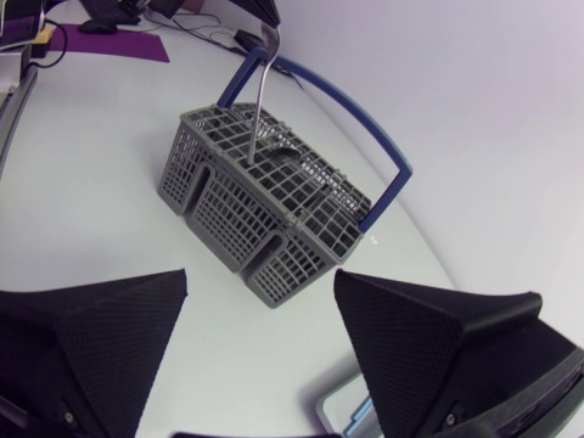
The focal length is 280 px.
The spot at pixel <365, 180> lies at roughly 723 mm from the camera.
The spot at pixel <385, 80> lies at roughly 774 mm from the camera.
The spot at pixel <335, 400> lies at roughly 239 mm from the camera.
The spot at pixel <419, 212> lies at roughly 745 mm from the camera.
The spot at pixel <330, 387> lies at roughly 284 mm from the camera.
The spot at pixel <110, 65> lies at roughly 440 mm from the camera.
